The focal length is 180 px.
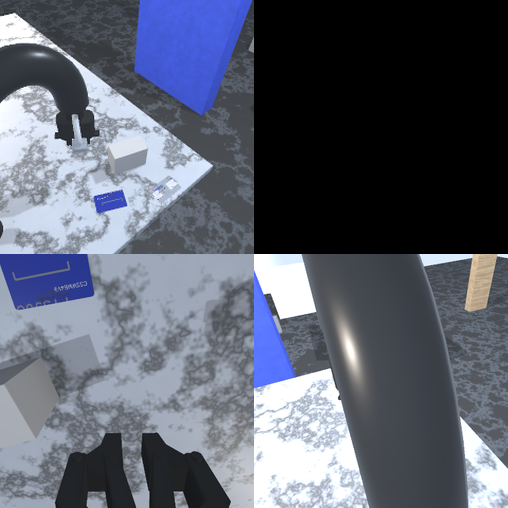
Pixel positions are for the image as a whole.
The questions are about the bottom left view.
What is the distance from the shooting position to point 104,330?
0.204 meters

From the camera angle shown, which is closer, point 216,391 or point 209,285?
point 209,285

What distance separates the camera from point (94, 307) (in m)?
0.194

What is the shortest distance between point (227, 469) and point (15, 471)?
0.330m

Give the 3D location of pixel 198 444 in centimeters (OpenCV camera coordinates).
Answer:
(10.3, 9.3, 27.7)

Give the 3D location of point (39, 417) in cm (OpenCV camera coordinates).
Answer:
(-8.6, 3.6, 17.4)

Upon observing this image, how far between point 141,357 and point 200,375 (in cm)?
7.7

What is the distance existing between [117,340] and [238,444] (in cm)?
23.1

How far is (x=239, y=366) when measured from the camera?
23.3 cm

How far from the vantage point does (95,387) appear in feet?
0.754

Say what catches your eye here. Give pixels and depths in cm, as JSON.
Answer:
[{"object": "card", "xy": [46, 278], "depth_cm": 17.9}]

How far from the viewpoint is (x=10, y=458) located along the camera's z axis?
26.6cm

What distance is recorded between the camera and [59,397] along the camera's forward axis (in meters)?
0.231

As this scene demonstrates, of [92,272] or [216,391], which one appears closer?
[92,272]

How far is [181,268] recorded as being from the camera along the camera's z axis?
0.187 metres

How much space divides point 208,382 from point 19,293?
0.238 metres

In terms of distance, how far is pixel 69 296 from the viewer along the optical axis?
0.187m
